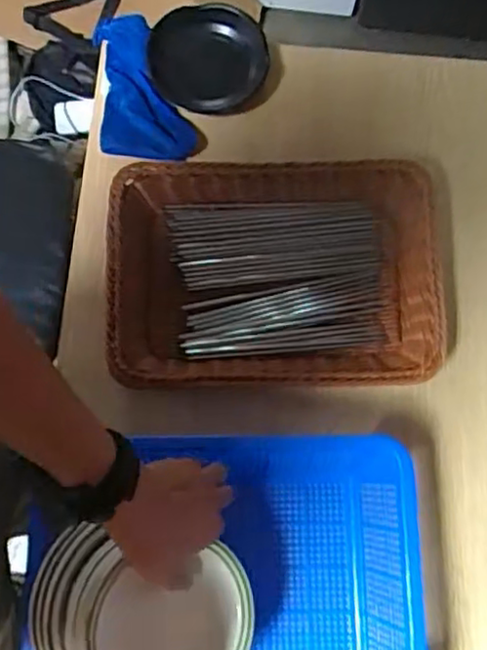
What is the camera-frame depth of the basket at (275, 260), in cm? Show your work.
Opposite edges: (107, 277), (440, 273)
Physical size across the view: about 36.6 cm
Size in pixels = sqrt((440 - 107)^2 + (277 - 273)^2) = 333 px
Focal length: about 640 px
Depth = focal length * physical size / size in pixels = 640 * 36.6 / 333 = 70.3 cm
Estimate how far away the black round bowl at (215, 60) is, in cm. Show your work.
Opposite edges: (147, 59), (270, 59)
Physical size across the view: about 15.3 cm
Size in pixels = 270 - 147 = 123 px
Depth = focal length * physical size / size in pixels = 640 * 15.3 / 123 = 79.6 cm
